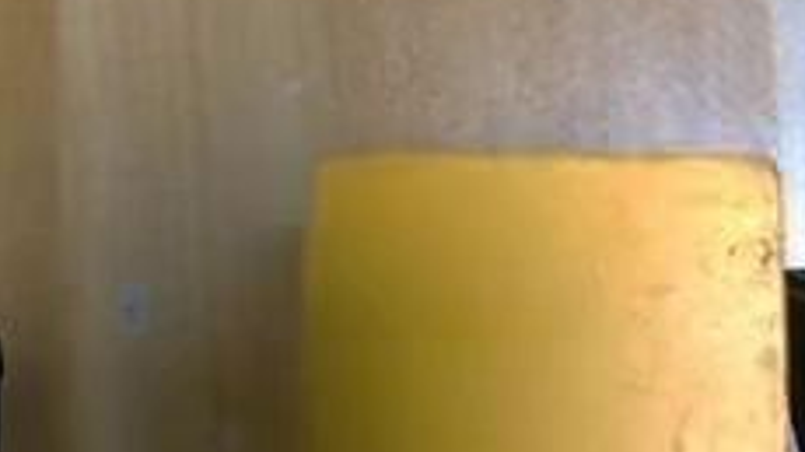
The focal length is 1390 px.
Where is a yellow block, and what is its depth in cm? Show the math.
Location: (547, 387)
Edge pixels: (302, 390), (785, 390)
Size in pixels = 785 − 302 = 483 px
Physical size ≈ 3.8 cm
Depth = focal length × physical size ÷ size in pixels = 1390 × 3.8 ÷ 483 = 10.9 cm
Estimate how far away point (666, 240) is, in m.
0.111
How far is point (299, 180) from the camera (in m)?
0.157
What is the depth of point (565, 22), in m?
0.153
